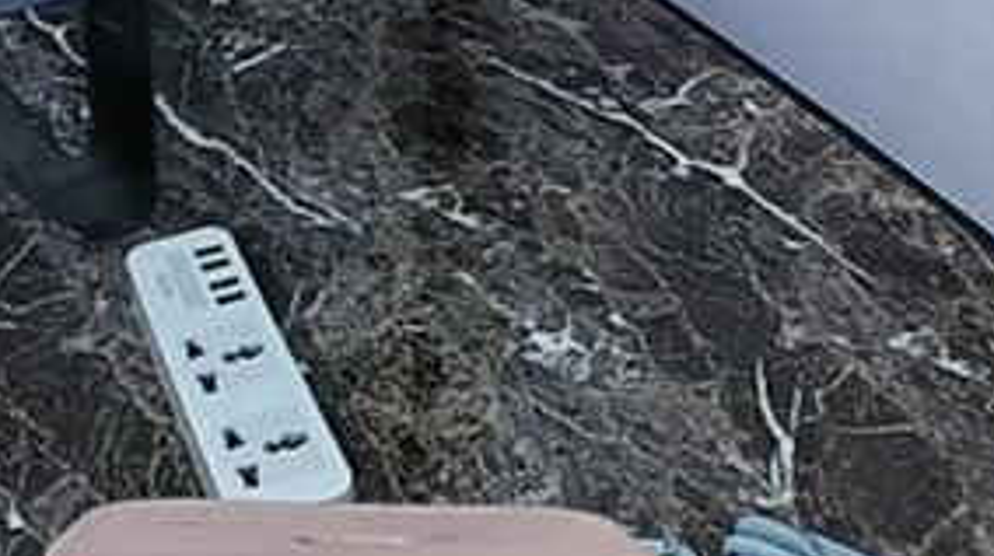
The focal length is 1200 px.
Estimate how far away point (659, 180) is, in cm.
61.2
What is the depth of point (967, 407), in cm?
48.8
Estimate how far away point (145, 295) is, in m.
0.505
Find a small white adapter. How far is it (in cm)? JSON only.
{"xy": [260, 442], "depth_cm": 44.5}
